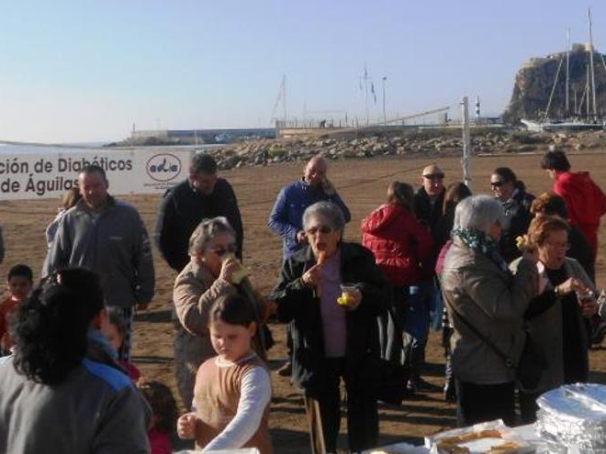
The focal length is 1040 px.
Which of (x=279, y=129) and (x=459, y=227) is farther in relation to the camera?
(x=279, y=129)

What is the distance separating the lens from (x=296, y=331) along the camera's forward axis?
19.6 feet

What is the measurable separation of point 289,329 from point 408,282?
235cm

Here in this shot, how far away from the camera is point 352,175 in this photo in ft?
116

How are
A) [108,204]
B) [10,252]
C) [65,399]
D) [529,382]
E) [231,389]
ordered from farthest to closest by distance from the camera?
[10,252] > [108,204] > [529,382] > [231,389] > [65,399]

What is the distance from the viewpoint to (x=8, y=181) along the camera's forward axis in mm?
15347

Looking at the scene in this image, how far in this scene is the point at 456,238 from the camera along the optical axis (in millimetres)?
5228

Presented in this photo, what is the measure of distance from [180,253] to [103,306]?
15.8 feet

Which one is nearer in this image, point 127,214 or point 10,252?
point 127,214

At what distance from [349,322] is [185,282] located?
98cm

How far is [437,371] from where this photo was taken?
919cm

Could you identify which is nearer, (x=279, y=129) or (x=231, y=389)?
(x=231, y=389)

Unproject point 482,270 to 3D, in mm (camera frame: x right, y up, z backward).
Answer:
(891, -214, -5142)

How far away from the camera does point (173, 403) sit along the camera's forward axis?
4.54 m

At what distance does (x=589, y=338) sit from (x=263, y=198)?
22884 millimetres

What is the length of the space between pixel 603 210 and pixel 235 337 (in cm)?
546

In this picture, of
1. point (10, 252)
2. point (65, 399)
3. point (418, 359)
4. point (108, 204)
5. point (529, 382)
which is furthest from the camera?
point (10, 252)

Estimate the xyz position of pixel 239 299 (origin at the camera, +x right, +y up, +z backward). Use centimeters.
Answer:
(-28, -31, -452)

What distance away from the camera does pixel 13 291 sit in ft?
25.3

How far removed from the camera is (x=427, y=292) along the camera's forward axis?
864cm

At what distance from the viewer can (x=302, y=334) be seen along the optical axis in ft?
19.5

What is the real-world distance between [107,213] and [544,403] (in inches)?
156

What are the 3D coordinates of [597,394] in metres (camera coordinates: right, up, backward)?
(1.12, -0.64, -3.94)
